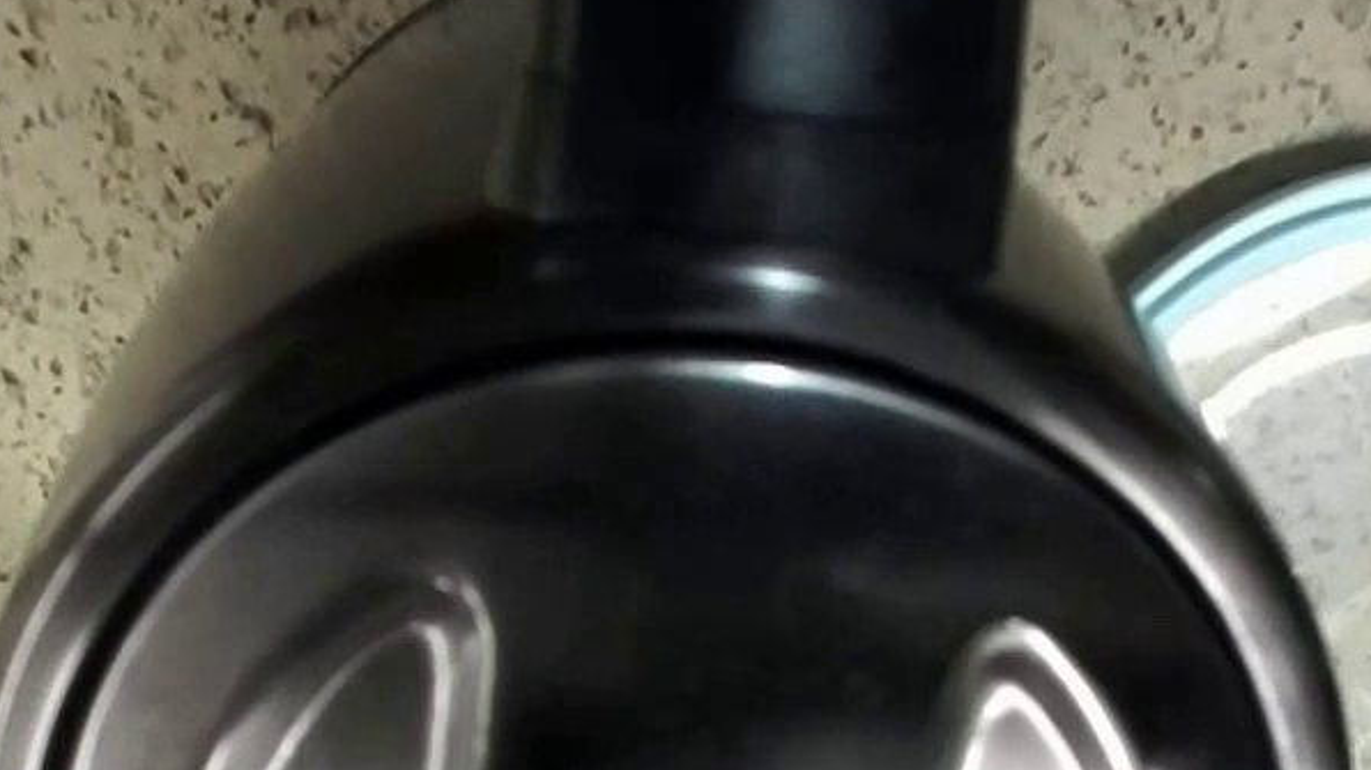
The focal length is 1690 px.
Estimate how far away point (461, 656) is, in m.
0.143
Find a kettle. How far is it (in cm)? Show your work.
Position in the image: (652, 495)
Opposite edges: (81, 439), (1204, 439)
Span in pixels = 1204 - 81 = 1123 px
Physical span ≈ 9.6 cm
Depth = focal length × physical span / span in pixels = 1690 × 9.6 / 1123 = 14.4 cm
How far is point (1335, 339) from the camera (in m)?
0.374
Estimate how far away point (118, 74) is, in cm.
34.6
